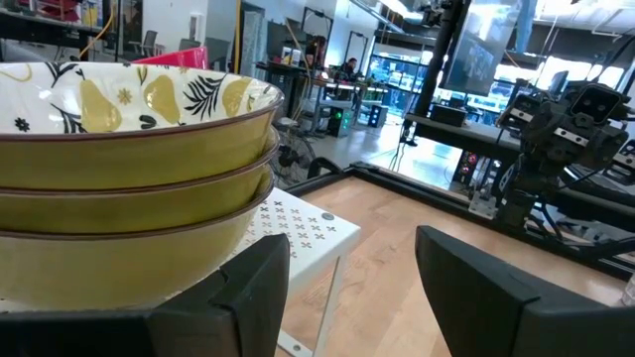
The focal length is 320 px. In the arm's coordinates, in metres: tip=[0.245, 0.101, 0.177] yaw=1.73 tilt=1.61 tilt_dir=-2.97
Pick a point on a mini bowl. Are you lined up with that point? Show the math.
Mini bowl: pixel (66, 272)
Spot straight below the gripper: below the image
Gap right in the image ≈ -0.078 m
Gap up in the image ≈ -0.022 m (as if seen from straight overhead; perspective puts the point's pixel above the landing spot)
Image right, in the arm's axes = (cos(yaw), sin(yaw)) = (cos(1.73), sin(1.73)) = (-0.159, 0.987)
Image up, in the arm's axes = (-sin(yaw), cos(yaw)) = (-0.987, -0.159)
Move = gap right × image right + gap up × image up = -0.078 × (-0.159, 0.987) + (-0.022) × (-0.987, -0.159) = (0.034, -0.073) m
Goal = tip + move = (0.245, 0.101) + (0.034, -0.073) = (0.279, 0.028) m
Distance to move = √(0.034² + (-0.073)²) = 0.081 m
Lined up (within 0.02 m)? 0.081 ≥ 0.02, so no
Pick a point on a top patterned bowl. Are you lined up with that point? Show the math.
Top patterned bowl: pixel (192, 109)
Spot straight below the gripper: below the image
Gap right in the image ≈ -0.083 m
Gap up in the image ≈ 0.071 m
Image right, in the arm's axes = (cos(yaw), sin(yaw)) = (cos(1.73), sin(1.73)) = (-0.159, 0.987)
Image up, in the arm's axes = (-sin(yaw), cos(yaw)) = (-0.987, -0.159)
Move = gap right × image right + gap up × image up = -0.083 × (-0.159, 0.987) + 0.071 × (-0.987, -0.159) = (-0.057, -0.093) m
Goal = tip + move = (0.245, 0.101) + (-0.057, -0.093) = (0.188, 0.008) m
Distance to move = √((-0.057)² + (-0.093)²) = 0.109 m
Lined up (within 0.02 m)? 0.109 ≥ 0.02, so no
